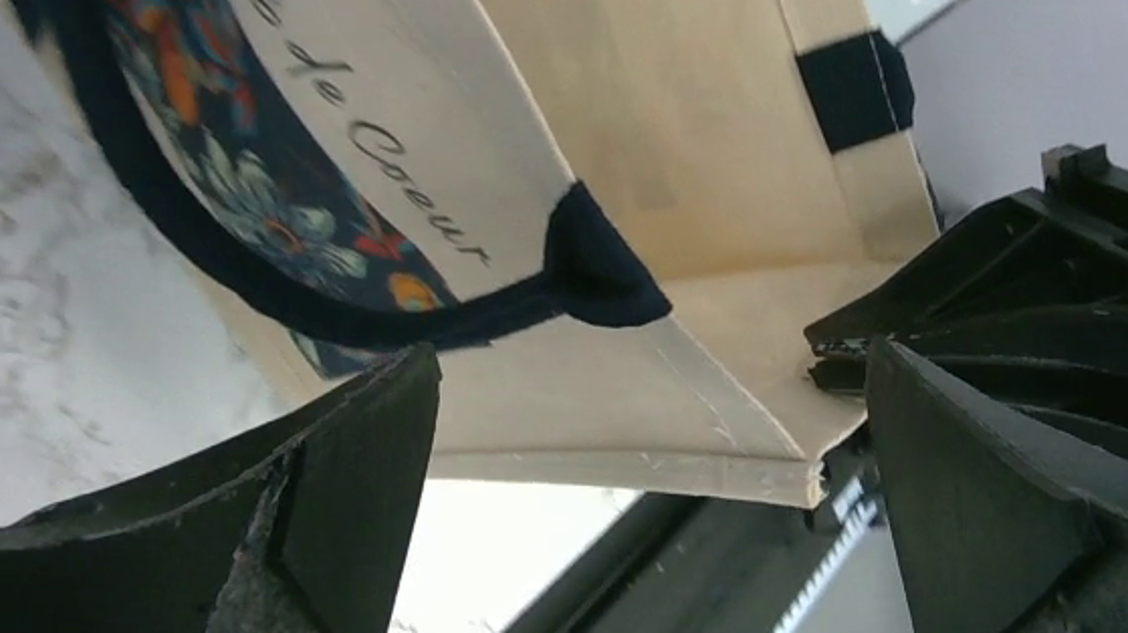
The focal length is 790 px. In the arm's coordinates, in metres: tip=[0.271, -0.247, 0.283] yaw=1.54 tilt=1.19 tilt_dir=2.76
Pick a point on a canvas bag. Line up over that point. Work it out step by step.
Canvas bag: at (626, 17)
Spot straight below the gripper: (258, 387)
Offset right in the image: about 0.084 m
Offset up in the image: about 0.144 m
Image right, in the arm's axes = (cos(yaw), sin(yaw)) = (cos(1.54), sin(1.54)) = (0.031, 1.000)
Image up, in the arm's axes = (-sin(yaw), cos(yaw)) = (-1.000, 0.031)
Move = offset right * image right + offset up * image up = 0.084 * (0.031, 1.000) + 0.144 * (-1.000, 0.031) = (-0.141, 0.088) m
Target = tip + move = (0.271, -0.247) + (-0.141, 0.088) = (0.130, -0.159) m
Length of the move = sqrt((-0.141)^2 + 0.088^2) = 0.166 m
Lined up before the move (within 0.02 m)? 0.166 >= 0.02, so no
